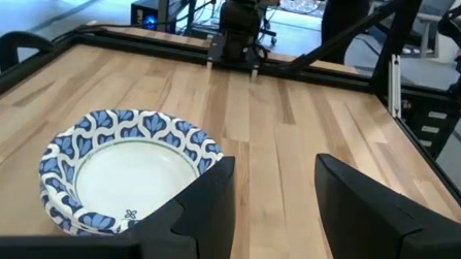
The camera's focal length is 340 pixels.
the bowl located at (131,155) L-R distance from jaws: left 144 mm
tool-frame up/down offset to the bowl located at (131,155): down 127 mm
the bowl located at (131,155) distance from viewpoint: 395 mm
